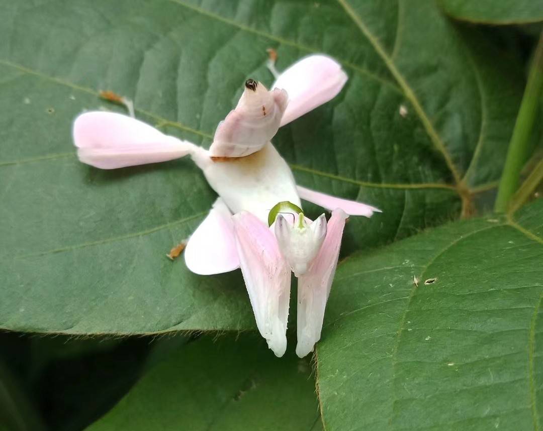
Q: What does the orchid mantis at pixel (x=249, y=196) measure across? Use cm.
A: Around 3.3 cm across.
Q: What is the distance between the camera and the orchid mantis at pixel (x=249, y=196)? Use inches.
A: Around 4.1 in.
